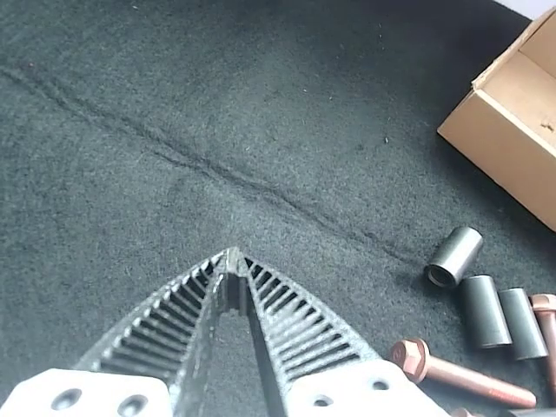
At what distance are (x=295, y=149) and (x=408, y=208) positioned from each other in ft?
0.318

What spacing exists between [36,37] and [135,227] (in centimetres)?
19.1

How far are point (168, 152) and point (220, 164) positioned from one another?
0.125ft

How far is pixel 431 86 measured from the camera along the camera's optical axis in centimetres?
38.0

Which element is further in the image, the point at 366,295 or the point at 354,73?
the point at 354,73

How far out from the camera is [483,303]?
253 millimetres

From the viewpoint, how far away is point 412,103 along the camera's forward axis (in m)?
0.361

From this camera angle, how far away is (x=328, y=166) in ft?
1.002

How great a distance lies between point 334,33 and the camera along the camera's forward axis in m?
0.384

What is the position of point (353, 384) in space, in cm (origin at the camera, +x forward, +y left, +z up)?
(7.7, -1.5, -3.5)

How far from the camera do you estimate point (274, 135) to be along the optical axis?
310mm

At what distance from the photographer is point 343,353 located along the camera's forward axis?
9.0 centimetres

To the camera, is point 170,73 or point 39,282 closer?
point 39,282

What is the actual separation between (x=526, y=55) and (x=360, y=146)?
0.773ft

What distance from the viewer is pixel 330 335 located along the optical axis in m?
0.094

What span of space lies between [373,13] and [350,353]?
40.9cm

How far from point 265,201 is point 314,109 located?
100 millimetres

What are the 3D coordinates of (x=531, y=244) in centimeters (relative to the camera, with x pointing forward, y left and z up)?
(30.2, -19.4, -3.0)

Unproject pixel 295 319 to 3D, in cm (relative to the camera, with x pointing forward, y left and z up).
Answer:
(10.0, -0.5, -2.9)

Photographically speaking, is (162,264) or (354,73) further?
(354,73)

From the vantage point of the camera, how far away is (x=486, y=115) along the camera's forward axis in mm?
303
